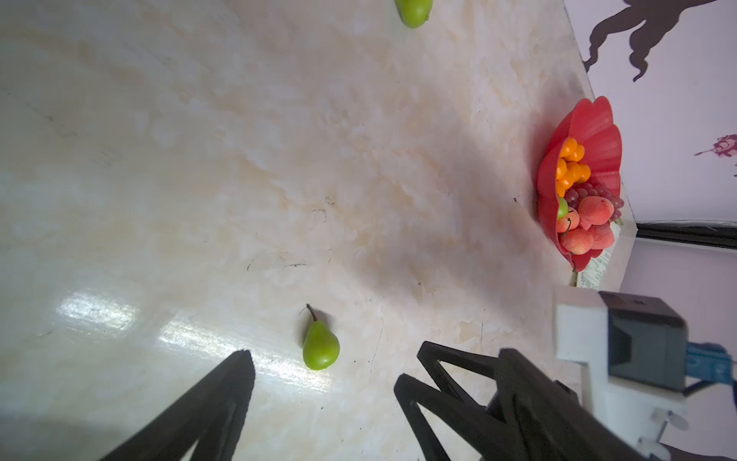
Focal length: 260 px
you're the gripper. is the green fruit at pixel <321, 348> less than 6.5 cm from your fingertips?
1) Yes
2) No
2
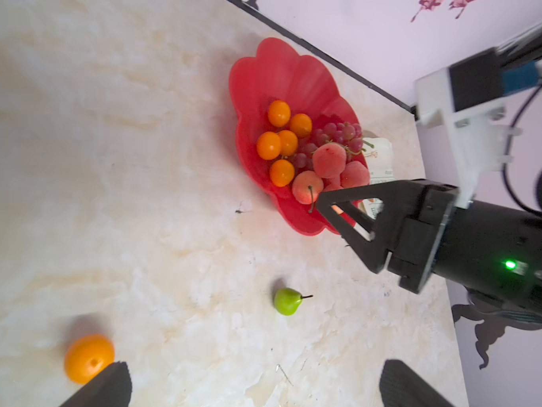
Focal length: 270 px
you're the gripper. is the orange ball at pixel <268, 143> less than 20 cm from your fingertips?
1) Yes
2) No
2
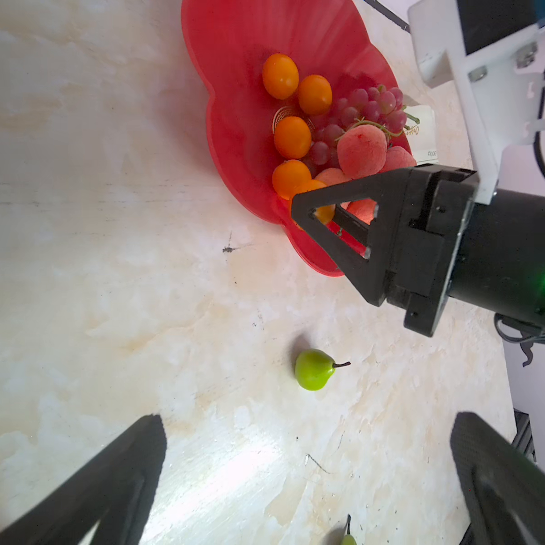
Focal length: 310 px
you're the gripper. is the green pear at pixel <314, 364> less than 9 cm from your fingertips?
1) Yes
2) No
2
